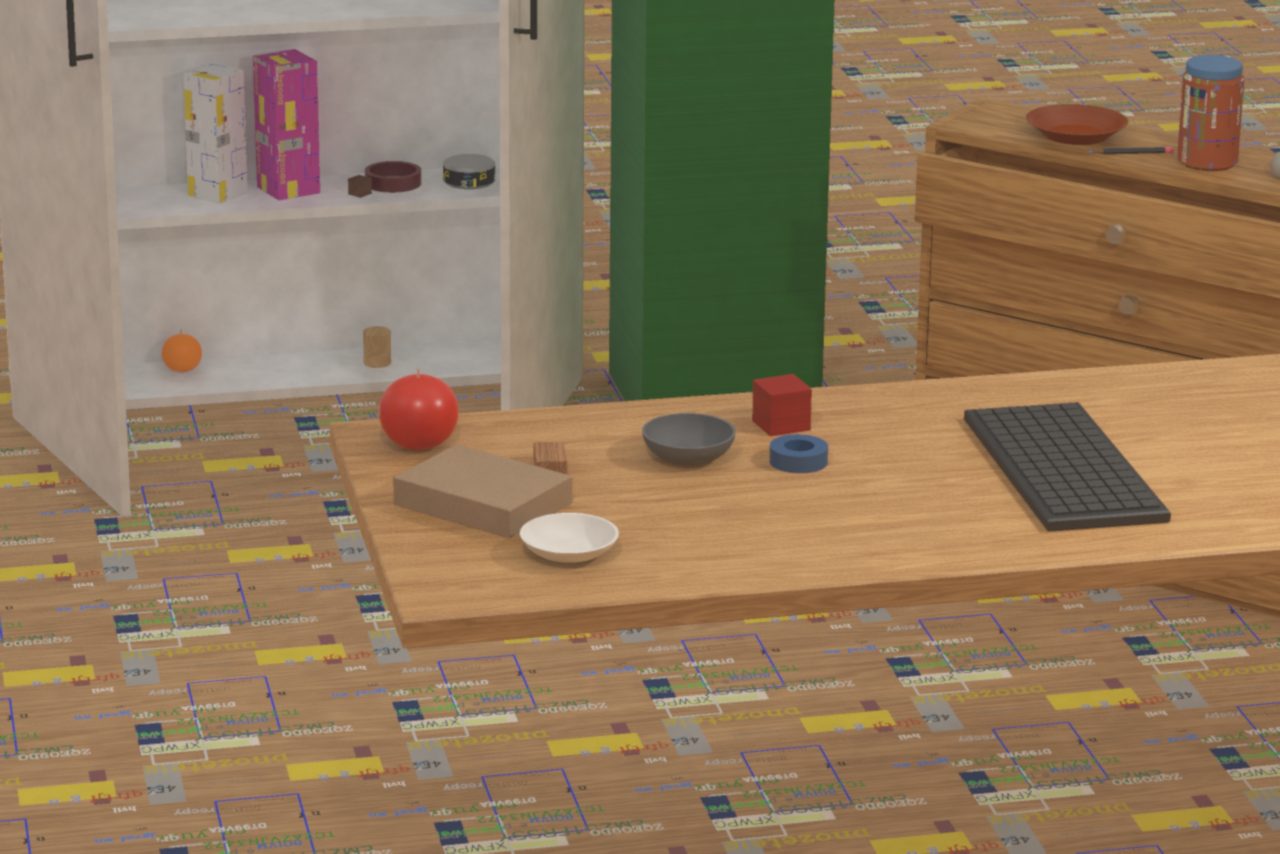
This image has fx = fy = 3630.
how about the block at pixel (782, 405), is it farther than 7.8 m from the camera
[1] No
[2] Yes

1

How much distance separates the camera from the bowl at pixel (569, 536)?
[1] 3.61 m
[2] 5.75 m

1

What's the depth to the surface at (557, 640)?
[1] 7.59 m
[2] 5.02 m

2

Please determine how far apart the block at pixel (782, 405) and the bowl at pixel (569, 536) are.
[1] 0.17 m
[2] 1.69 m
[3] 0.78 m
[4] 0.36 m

4

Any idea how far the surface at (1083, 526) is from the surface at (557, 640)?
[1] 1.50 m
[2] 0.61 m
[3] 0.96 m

1

